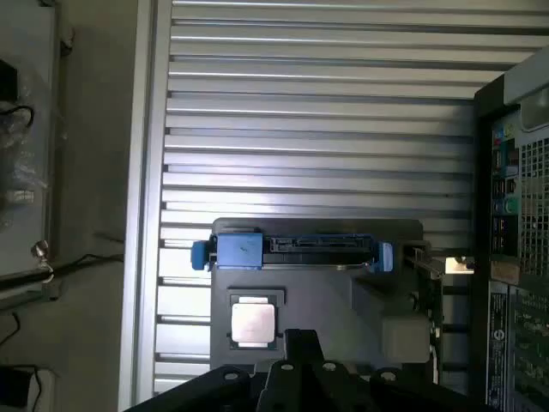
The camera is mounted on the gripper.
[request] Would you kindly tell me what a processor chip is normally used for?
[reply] Running a computer's instructions
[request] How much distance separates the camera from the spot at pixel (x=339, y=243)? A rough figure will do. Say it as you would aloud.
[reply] One hundred ninety-six millimetres.
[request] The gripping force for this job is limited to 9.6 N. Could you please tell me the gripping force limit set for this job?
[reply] 9.6 N
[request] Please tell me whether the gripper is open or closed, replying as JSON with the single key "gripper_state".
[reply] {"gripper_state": "closed"}
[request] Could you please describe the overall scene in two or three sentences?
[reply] The camera looks down on a ribbed, silvery metal work surface with a dark grey fixture holding a square metallic chip and a long dark part with blue ends. A computer case with rear ports and a perforated panel stands at the right edge. A black gripper reaches in from the bottom of the view.
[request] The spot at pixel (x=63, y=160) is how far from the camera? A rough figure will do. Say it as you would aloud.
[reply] One thousand two hundred millimetres.
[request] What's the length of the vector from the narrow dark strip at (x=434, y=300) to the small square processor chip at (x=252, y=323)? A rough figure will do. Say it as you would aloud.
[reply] One hundred sixty-four millimetres.
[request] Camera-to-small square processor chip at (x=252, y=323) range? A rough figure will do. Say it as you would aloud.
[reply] Three hundred twenty-six millimetres.
